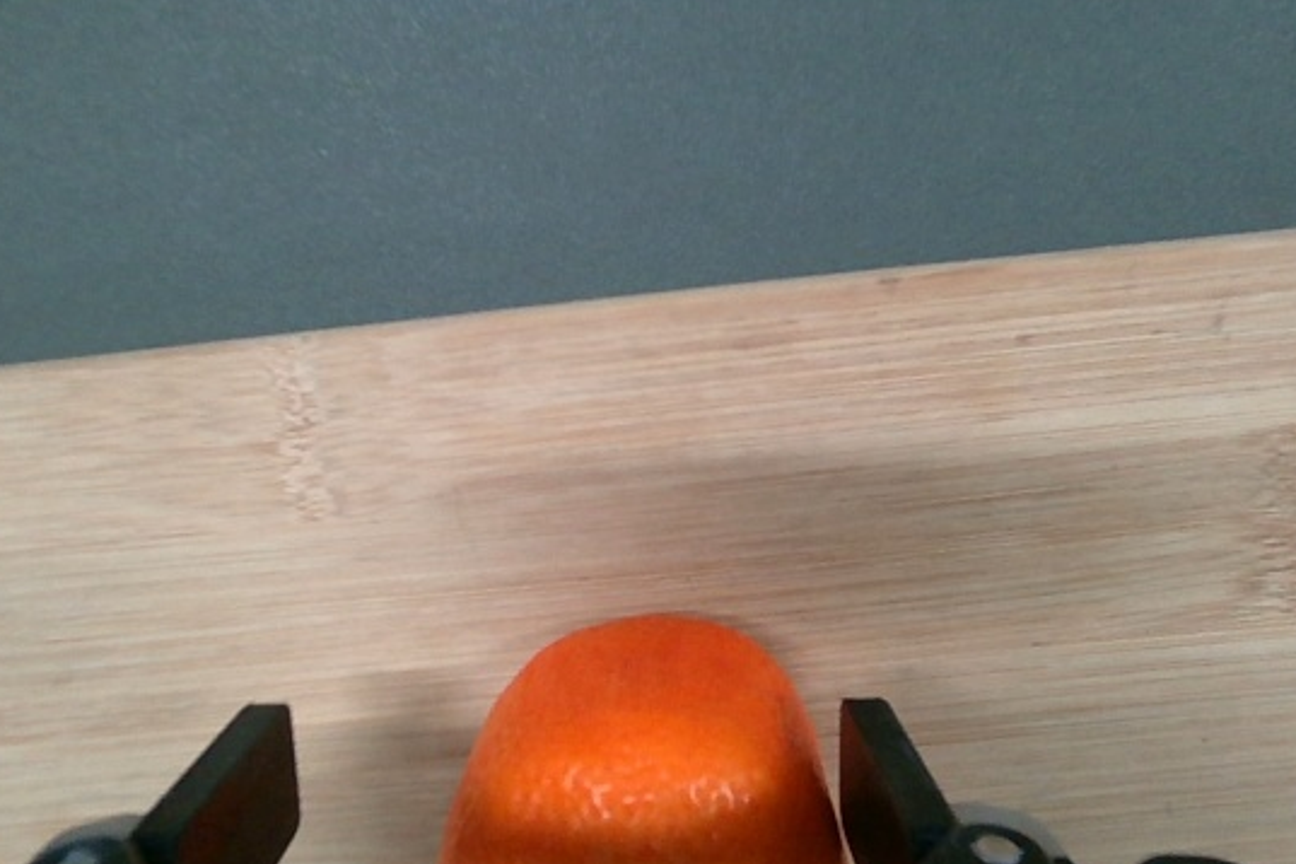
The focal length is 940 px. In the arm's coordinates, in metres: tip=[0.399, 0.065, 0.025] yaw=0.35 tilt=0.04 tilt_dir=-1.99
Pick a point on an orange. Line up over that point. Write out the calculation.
Orange: pixel (640, 831)
Going straight down, the gripper lands at: (571, 762)
Error right in the picture ≈ 0.014 m
Error up in the picture ≈ 0.008 m, ignoring height (the point only appears below the landing spot because of the viewpoint)
Picture right, in the arm's axes = (cos(yaw), sin(yaw)) = (cos(0.35), sin(0.35)) = (0.939, 0.343)
Picture up, in the arm's axes = (-sin(yaw), cos(yaw)) = (-0.343, 0.939)
Move = error right × picture right + error up × picture up = 0.014 × (0.939, 0.343) + 0.008 × (-0.343, 0.939) = (0.010, 0.012) m
New position = tip + move = (0.399, 0.065) + (0.010, 0.012) = (0.409, 0.077) m
Length of the move = √(0.010² + 0.012²) = 0.016 m
Lined up before moving (within 0.02 m)? 0.016 < 0.02, so yes
